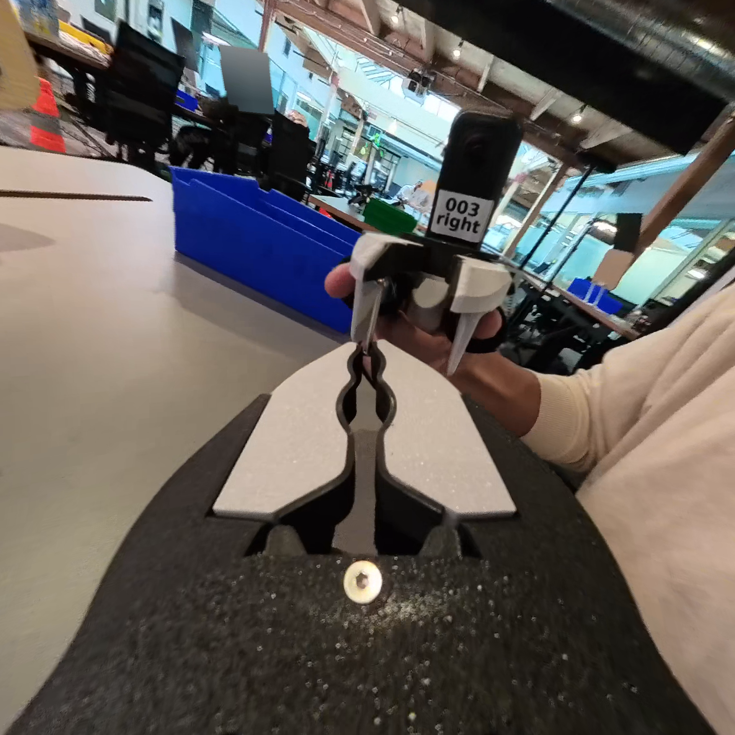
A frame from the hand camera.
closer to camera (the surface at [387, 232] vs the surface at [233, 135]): the surface at [387, 232]
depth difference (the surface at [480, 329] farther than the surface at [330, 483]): 13.2 cm
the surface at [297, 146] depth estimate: 224.7 cm
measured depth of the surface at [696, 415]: 26.0 cm
